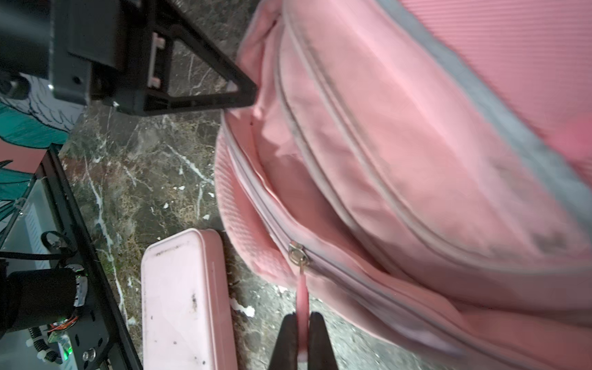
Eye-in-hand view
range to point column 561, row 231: 8.7 centimeters
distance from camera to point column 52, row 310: 27.6 centimeters
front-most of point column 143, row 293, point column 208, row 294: Point column 208, row 294
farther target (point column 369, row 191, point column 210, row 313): Point column 210, row 313
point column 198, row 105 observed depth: 15.5 centimeters
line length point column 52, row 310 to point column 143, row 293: 15.7 centimeters
